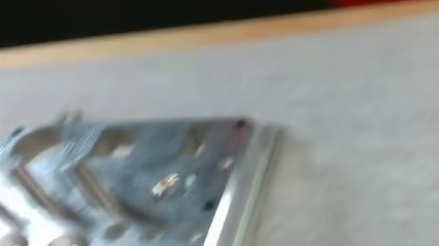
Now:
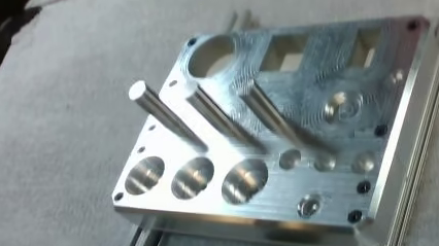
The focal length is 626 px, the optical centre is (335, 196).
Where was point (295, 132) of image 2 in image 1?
[122, 207]
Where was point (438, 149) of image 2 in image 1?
[263, 231]
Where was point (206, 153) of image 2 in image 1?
[22, 229]
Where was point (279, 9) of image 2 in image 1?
[112, 115]
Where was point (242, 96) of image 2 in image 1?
[69, 170]
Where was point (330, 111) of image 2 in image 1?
[159, 191]
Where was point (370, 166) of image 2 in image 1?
[196, 236]
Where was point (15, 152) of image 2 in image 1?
out of view
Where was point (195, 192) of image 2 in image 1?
out of view
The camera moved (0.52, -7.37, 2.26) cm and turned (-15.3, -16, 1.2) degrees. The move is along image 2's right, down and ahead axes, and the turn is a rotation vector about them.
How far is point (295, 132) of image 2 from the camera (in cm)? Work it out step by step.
Match in image 1: (122, 207)
Lens distortion: small
Corrected for the turn = (122, 207) rotated by (15.3, 16, -1.2) degrees = (300, 42)
Parallax in y = 42 - 132 = -90 px
Pixels from centre = 42 - 196 = -154 px
Depth = (focal length · move down - pixels from centre · move ahead) / parallax = (626 · (-7.37) - (-154) · 2.26) / (-90) = (-4613.62 - (-348.04)) / (-90) = -4265.58 / (-90) = 47.4 cm
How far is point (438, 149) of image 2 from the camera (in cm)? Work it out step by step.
Match in image 1: (263, 231)
Lens distortion: small
Corrected for the turn = (263, 231) rotated by (15.3, 16, -1.2) degrees = (439, 60)
Parallax in y = 60 - 149 = -89 px
Pixels from centre = 60 - 196 = -136 px
Depth = (focal length · move down - pixels from centre · move ahead) / parallax = (626 · (-7.37) - (-136) · 2.26) / (-89) = (-4613.62 - (-307.36)) / (-89) = -4306.26 / (-89) = 48.4 cm
